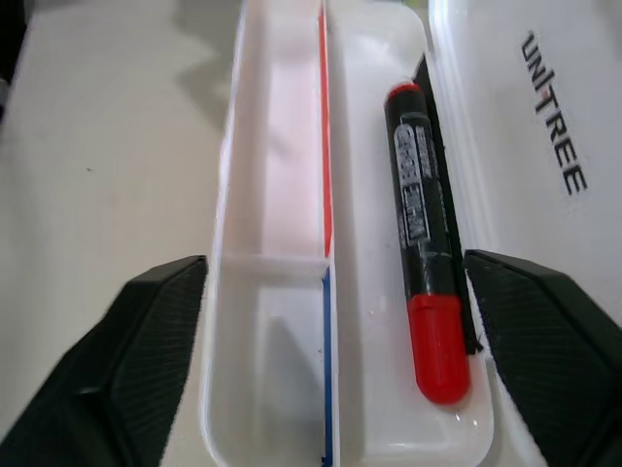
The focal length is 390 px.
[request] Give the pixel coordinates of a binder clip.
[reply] I can't tell, because I don't see any binder clip.
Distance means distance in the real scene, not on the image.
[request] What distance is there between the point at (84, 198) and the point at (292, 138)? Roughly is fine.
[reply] roughly 92 millimeters
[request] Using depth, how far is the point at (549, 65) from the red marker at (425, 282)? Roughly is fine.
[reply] They're about 75 millimeters apart.
